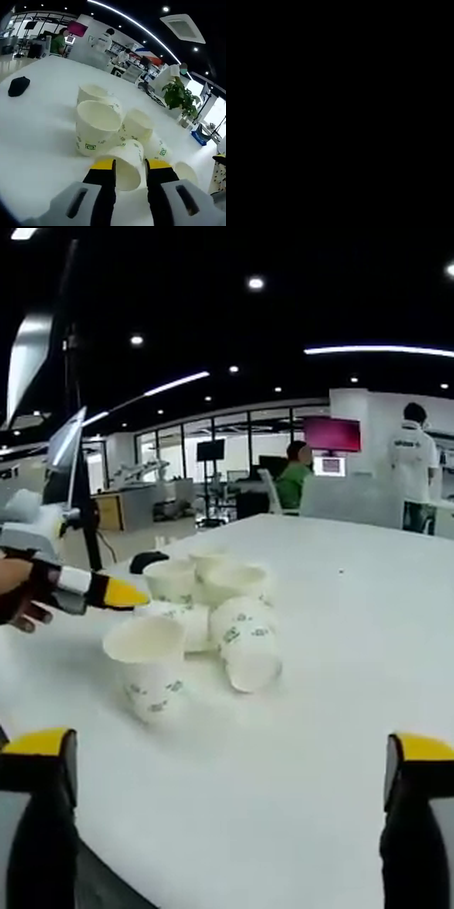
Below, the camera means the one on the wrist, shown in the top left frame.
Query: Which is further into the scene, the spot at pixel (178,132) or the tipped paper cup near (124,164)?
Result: spot at pixel (178,132)
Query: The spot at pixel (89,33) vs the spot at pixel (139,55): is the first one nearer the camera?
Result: Yes.
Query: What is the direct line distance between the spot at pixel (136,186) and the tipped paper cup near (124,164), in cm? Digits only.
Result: 4.0
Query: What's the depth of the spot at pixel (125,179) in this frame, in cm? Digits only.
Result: 11.8
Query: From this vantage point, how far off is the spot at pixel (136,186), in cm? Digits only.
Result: 10.9
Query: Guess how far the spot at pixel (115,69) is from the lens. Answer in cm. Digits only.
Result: 271.2
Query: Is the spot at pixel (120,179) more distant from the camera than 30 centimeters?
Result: No.
